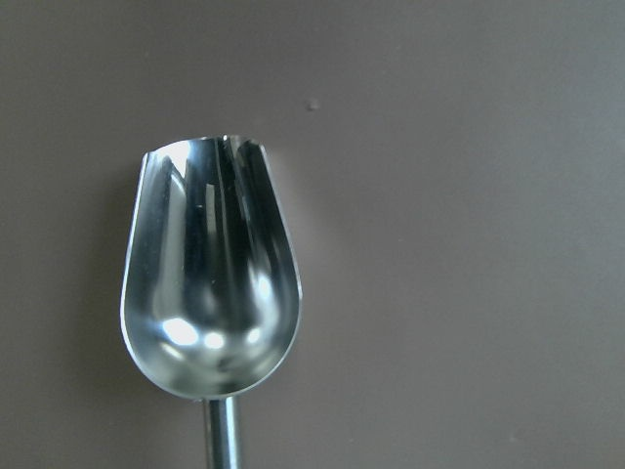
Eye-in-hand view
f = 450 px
the depth at point (x=169, y=445) in m?
Answer: 0.291 m.
Depth of point (x=293, y=370) from the viewer in m?
Answer: 0.285 m.
Point (x=559, y=129) is how far from the camera in m?
Answer: 0.271 m.
depth of point (x=514, y=34)
Measure in m.
Answer: 0.271 m.
does the camera sit more than 0.6 m from point (x=377, y=254)
(yes/no)
Answer: No.
